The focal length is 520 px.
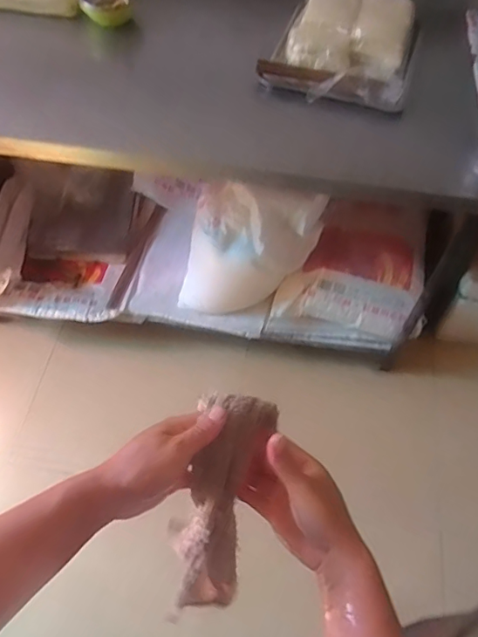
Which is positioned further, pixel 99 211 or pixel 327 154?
pixel 99 211

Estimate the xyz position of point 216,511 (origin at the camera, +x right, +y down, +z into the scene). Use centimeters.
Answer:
(-2.0, 17.8, 47.3)

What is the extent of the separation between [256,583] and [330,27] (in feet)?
4.366

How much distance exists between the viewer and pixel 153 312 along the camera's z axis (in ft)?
5.200

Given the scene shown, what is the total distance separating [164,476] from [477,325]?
1.402 m

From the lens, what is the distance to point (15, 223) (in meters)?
1.724

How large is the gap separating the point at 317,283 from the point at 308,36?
58.8 cm

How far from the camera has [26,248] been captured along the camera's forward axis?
174.5 centimetres

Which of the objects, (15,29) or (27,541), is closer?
(27,541)

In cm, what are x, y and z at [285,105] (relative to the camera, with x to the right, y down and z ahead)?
(10.3, -46.7, 117.2)

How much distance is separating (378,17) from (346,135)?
1.017 feet

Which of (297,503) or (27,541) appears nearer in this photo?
(27,541)

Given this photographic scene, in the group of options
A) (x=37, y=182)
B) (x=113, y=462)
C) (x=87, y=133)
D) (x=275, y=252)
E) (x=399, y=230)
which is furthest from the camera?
(x=37, y=182)

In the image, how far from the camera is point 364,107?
3.768 feet

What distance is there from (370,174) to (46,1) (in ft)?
2.822

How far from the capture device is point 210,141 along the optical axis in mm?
1211

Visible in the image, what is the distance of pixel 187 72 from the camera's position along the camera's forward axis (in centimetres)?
124.3

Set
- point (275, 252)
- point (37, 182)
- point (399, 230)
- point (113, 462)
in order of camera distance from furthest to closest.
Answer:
point (37, 182), point (399, 230), point (275, 252), point (113, 462)

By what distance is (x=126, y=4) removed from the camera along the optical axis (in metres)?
1.254

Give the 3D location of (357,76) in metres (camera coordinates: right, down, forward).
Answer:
(0.246, -0.501, 1.106)

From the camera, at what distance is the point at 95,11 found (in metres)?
1.279

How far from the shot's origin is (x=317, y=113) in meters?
1.163

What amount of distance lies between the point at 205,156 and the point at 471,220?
60.1 centimetres
